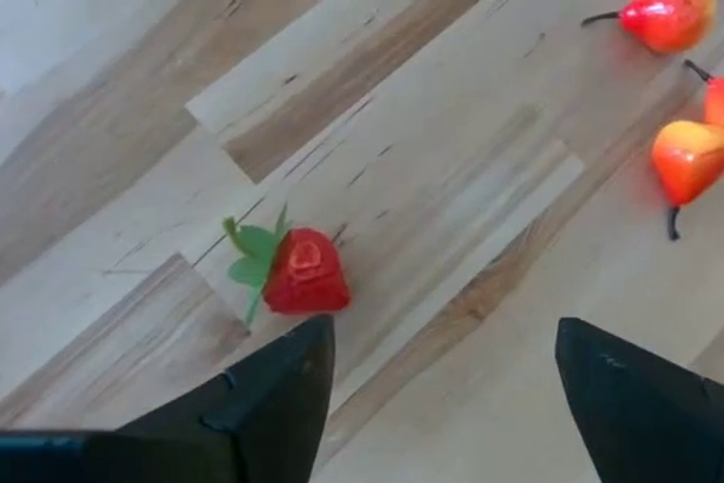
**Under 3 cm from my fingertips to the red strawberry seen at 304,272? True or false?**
False

